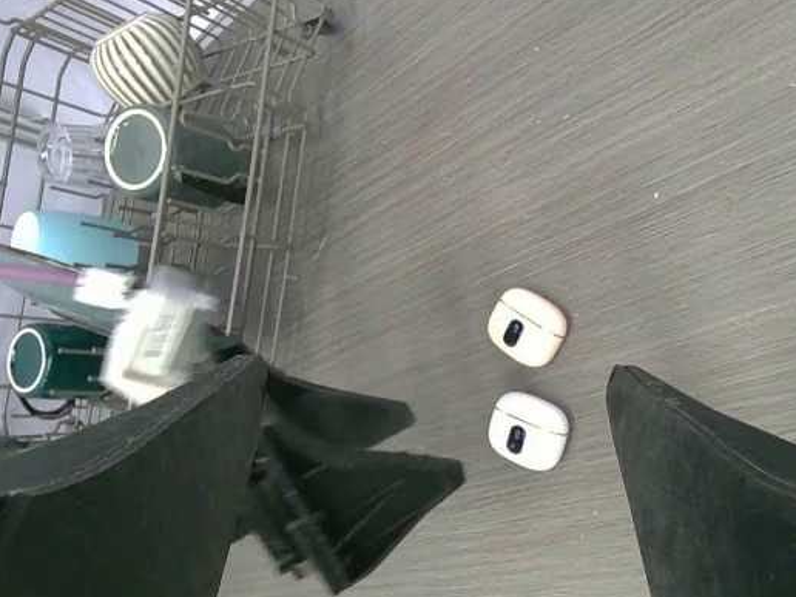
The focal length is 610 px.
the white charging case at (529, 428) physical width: 2.0 inches
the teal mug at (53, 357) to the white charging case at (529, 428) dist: 20.5 inches
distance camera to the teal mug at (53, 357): 24.5 inches
